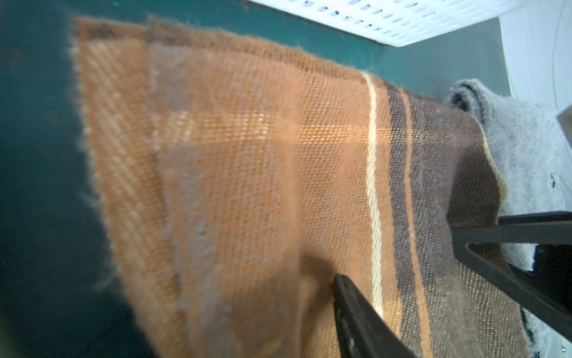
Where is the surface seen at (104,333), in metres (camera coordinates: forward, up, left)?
(0.073, -0.054, 0.066)

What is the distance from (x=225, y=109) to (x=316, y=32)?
100 mm

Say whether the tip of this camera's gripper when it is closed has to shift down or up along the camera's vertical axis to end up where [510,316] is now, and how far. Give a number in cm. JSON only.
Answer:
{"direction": "down", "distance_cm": 4.0}

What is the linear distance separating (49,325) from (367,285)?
129 millimetres

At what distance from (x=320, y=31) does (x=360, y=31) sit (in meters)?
0.037

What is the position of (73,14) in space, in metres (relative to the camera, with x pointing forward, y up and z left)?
(0.075, 0.057, 0.079)

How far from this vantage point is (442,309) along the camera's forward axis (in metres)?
0.128

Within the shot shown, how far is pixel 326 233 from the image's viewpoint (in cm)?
9.4

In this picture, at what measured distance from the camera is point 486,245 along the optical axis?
0.135 meters

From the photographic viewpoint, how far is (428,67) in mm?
204

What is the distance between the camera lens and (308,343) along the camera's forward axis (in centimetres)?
8.3

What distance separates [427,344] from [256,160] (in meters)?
0.147

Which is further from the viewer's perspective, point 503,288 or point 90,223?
point 503,288

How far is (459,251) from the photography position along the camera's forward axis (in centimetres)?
14.0

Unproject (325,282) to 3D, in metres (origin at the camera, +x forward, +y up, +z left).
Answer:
(0.091, -0.045, -0.019)

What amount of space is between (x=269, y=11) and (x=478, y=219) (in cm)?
19.4

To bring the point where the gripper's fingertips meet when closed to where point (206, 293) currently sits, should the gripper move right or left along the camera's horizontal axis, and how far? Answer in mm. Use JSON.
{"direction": "left", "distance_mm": 25}

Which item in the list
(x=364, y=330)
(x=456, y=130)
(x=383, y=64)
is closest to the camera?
(x=364, y=330)

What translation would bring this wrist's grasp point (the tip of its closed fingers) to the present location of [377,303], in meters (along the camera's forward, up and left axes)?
(0.013, -0.014, -0.050)

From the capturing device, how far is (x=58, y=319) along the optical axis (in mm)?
68

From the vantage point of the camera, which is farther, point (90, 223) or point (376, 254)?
point (376, 254)

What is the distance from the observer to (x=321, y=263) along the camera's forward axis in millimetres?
91

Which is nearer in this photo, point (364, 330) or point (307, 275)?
point (364, 330)

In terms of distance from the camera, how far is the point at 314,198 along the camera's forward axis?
3.64 inches

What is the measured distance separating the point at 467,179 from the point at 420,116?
6.8cm

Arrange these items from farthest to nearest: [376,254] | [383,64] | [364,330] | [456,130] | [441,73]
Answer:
[441,73] → [383,64] → [456,130] → [376,254] → [364,330]

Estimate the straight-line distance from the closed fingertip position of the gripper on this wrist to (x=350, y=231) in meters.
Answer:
0.042
